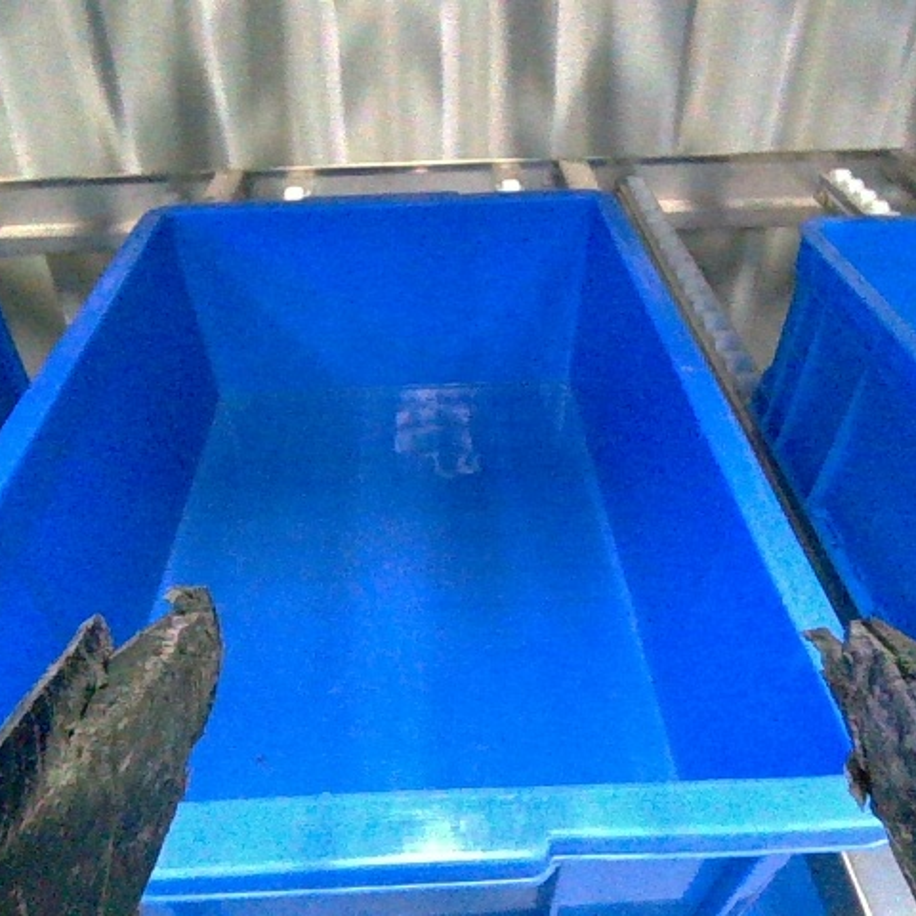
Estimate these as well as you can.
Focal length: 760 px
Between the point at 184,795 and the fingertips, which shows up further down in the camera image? the point at 184,795
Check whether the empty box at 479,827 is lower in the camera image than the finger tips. yes
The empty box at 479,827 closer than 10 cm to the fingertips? no
